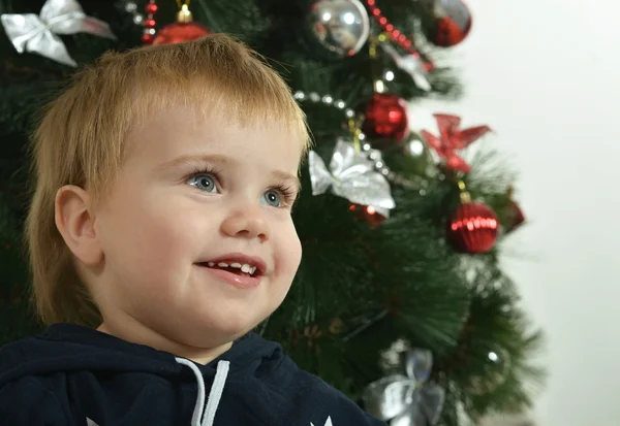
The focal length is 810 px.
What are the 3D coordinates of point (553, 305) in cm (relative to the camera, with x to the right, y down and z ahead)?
(51, 20, 170)

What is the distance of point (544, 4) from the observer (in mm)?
1689

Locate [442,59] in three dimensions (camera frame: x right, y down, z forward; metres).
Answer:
(0.20, -0.24, 1.24)

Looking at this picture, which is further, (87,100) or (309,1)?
(309,1)

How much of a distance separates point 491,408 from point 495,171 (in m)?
0.34

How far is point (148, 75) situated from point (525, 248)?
1207 millimetres

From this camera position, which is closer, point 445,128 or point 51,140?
point 51,140

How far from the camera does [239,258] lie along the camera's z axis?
24.1 inches

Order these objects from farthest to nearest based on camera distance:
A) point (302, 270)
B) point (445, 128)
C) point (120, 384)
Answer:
point (445, 128) > point (302, 270) > point (120, 384)

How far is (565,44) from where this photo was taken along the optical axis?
5.46 ft

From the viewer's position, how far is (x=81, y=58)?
0.89 meters

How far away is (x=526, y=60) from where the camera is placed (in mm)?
1697

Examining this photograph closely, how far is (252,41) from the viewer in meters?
0.96

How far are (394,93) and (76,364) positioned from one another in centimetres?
65

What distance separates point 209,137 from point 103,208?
105 millimetres

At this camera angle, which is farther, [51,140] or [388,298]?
[388,298]

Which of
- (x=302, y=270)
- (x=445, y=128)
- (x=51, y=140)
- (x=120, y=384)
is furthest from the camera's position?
(x=445, y=128)

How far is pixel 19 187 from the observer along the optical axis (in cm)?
91

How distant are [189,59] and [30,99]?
30 centimetres

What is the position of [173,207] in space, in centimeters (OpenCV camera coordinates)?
(-10, 0, 60)

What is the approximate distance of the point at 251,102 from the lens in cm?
65

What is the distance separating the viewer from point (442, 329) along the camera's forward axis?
95 centimetres

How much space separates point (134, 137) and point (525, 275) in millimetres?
1252
